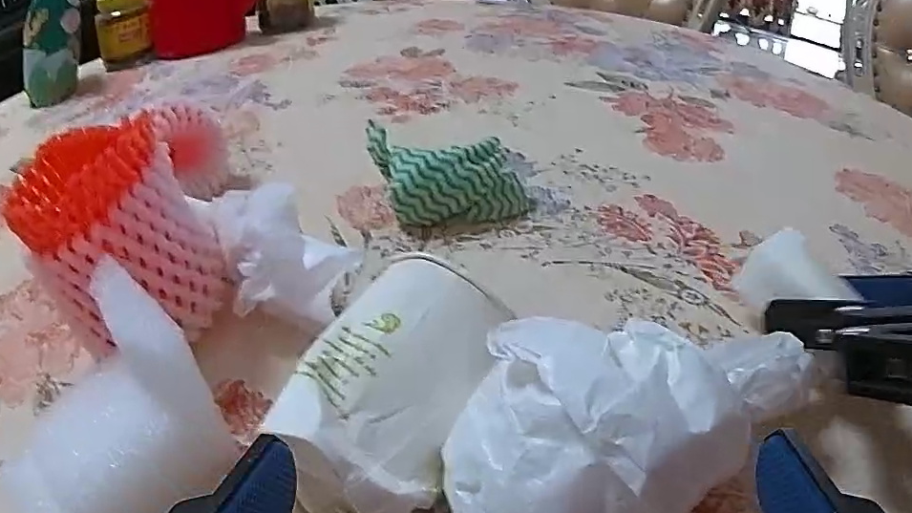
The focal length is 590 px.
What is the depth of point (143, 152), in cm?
18.5
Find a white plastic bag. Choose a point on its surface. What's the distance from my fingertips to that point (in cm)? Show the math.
Where the fingertips would meet: pixel (529, 434), depth ≈ 13.1 cm
White plastic bag: pixel (585, 444), depth ≈ 11.6 cm
Ahead = object depth − fingertip depth = 11.6 − 13.1 = -1.5 cm
Right of the fingertips ≈ 1.1 cm
Down from the fingertips ≈ -0.2 cm
Straight-line distance = √(ahead² + right² + down²) = √((-1.5)² + 1.1² + (-0.2)²) = 1.9 cm
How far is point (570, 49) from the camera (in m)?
0.64
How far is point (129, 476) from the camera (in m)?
0.14
